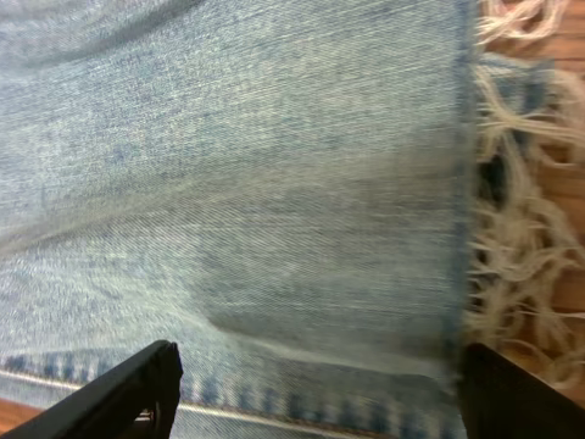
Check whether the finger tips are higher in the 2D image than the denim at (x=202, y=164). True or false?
False.
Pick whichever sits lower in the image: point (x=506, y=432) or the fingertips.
Point (x=506, y=432).
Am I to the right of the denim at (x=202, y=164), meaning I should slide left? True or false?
True.
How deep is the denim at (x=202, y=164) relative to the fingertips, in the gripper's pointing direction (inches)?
~1.9 inches.
